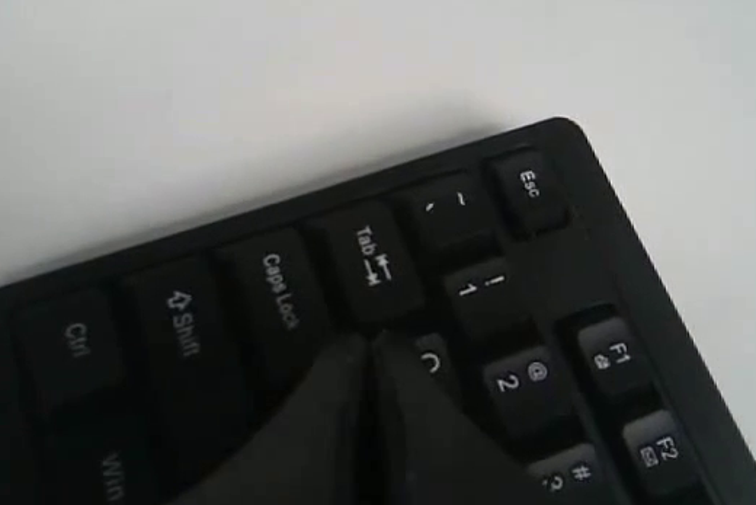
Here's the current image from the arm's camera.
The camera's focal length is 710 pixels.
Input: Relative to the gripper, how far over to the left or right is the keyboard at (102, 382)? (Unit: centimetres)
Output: 4.7 to the left
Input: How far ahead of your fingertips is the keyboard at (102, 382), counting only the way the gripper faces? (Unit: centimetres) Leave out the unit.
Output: 1.1
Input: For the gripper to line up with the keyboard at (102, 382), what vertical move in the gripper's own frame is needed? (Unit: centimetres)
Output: 0.2 up
